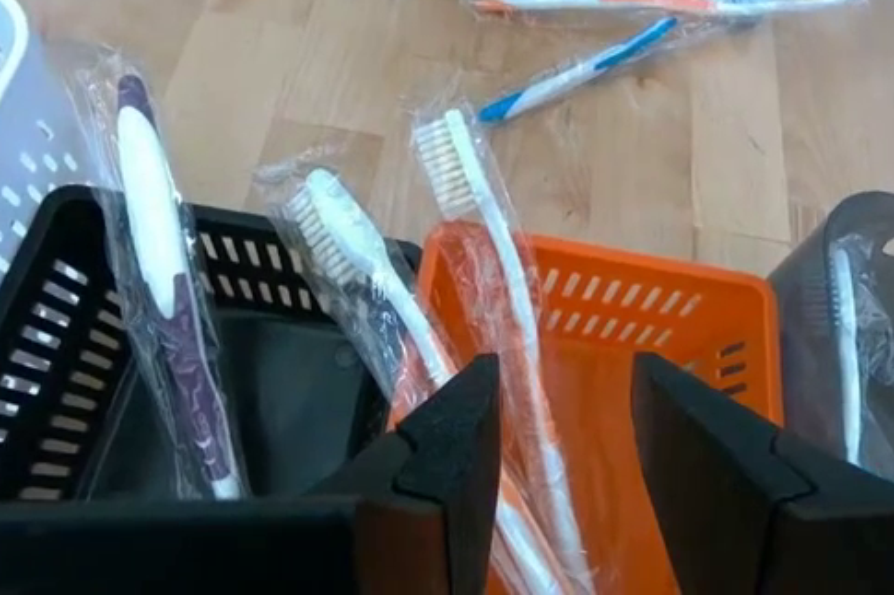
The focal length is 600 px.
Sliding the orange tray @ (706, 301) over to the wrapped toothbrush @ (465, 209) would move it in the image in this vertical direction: up.
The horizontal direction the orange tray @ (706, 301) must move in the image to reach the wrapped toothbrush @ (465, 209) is left.
